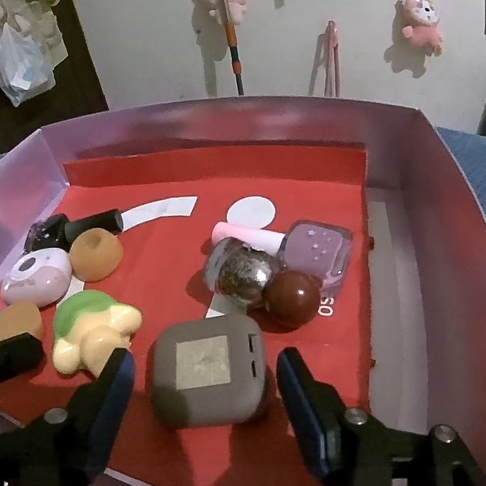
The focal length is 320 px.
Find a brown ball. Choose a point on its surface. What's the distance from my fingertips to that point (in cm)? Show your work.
Where the fingertips would meet: at (206, 361), depth ≈ 12.9 cm
Brown ball: at (292, 298), depth ≈ 13.6 cm
Ahead = object depth - fingertip depth = 13.6 - 12.9 = 0.7 cm
Right of the fingertips ≈ 3.8 cm
Down from the fingertips ≈ -2.6 cm
Distance = sqrt(ahead^2 + right^2 + down^2) = sqrt(0.7^2 + 3.8^2 + (-2.6)^2) = 4.7 cm
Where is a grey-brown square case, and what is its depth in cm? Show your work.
Position in the image: (209, 373)
Opposite edges: (152, 378), (265, 365)
Apparent size = sqrt((265 - 152)^2 + (378 - 365)^2) = 114 px
True size ≈ 4.6 cm
Distance = focal length * true size / apparent size = 320 * 4.6 / 114 = 12.9 cm
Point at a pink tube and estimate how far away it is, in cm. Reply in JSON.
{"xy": [245, 238], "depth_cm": 17.0}
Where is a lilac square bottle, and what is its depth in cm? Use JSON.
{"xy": [318, 248], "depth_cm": 15.3}
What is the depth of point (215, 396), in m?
0.12
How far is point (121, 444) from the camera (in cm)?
12.6
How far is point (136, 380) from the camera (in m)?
0.15
